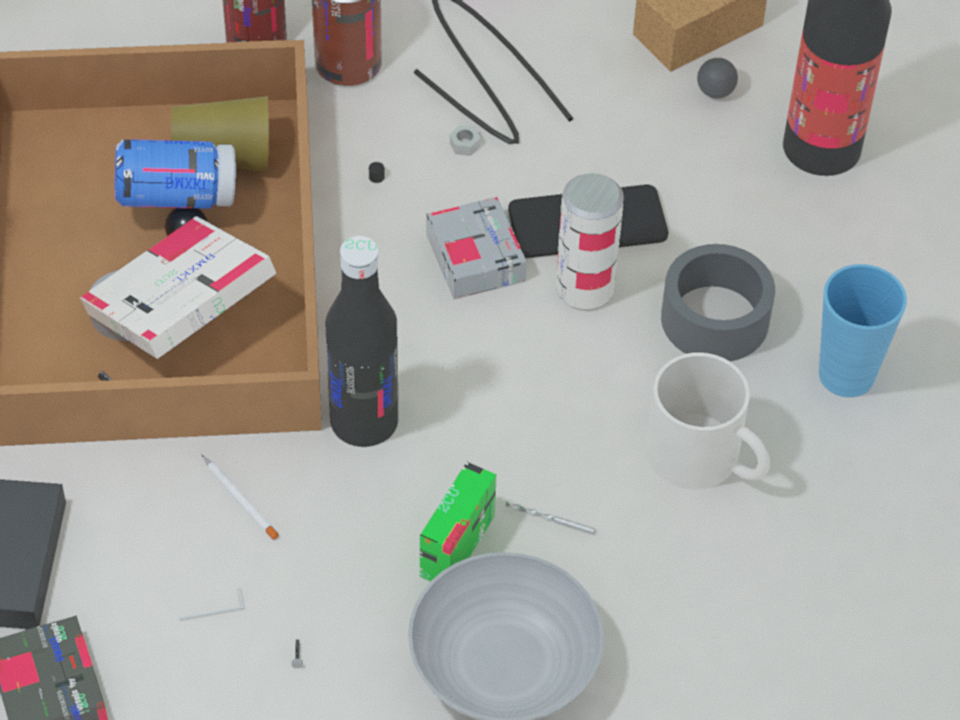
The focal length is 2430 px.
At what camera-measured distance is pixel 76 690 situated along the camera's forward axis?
6.318 ft

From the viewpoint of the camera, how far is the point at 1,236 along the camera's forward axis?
7.336 feet

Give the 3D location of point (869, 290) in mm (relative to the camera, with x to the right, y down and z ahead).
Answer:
(338, -60, 2112)

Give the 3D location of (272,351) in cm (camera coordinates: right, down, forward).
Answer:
(-18.5, -0.8, 216.3)

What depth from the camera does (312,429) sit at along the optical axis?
2.113 meters

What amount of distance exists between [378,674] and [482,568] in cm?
12.1

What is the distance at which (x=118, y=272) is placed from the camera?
216.1 cm

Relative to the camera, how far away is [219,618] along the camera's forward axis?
2.000 meters

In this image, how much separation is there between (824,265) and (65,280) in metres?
0.694

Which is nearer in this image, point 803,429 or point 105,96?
point 803,429

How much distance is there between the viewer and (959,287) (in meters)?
2.227

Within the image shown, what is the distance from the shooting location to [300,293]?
220.3cm

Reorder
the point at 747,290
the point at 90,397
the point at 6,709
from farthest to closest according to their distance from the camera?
the point at 747,290 → the point at 90,397 → the point at 6,709

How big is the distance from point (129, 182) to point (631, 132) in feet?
1.613

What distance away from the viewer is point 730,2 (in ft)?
7.740

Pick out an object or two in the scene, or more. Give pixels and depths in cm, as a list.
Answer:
- nut (465, 146): 230.1 cm
- box (177, 286): 211.3 cm

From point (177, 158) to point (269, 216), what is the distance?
0.122m
